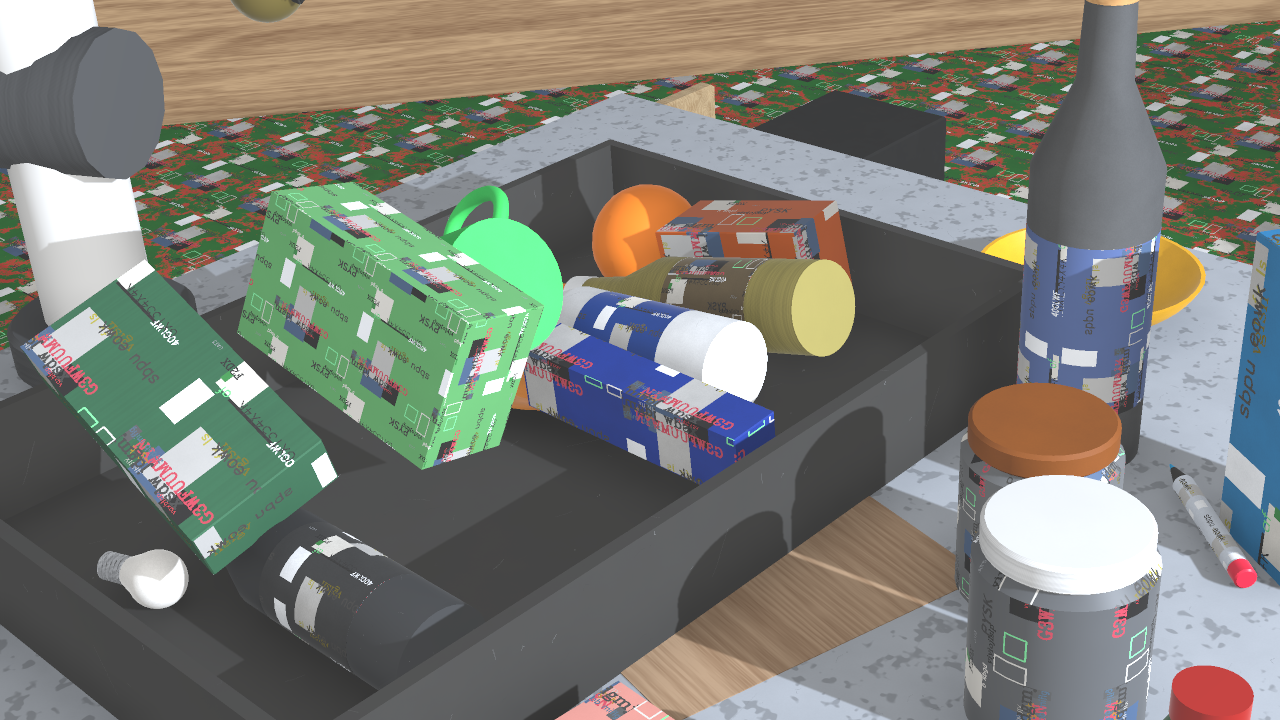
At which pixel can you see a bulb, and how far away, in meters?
(147, 576), 0.934 meters

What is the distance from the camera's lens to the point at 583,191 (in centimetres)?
133.4

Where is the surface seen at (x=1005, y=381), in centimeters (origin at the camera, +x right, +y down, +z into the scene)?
(23.8, 1.4, 110.3)

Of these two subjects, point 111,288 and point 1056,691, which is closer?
point 1056,691

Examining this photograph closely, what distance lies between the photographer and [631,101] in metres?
1.640

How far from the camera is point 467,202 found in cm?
110.5

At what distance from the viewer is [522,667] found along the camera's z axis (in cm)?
82.6

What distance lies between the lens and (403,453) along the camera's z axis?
0.957 m

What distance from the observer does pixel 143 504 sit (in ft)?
3.443

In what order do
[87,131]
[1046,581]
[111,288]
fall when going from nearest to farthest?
[1046,581] → [111,288] → [87,131]

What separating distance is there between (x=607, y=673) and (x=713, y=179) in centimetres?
50.0

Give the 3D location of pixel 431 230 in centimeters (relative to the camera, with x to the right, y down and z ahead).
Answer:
(-15.1, -9.4, 122.9)

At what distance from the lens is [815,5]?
427.0cm

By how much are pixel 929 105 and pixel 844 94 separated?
65.5 cm

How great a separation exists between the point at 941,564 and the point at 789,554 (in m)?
0.086

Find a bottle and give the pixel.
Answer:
(751, 295)

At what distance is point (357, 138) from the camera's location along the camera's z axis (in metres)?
4.049

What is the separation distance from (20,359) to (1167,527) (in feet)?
2.528

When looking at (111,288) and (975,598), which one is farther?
(111,288)
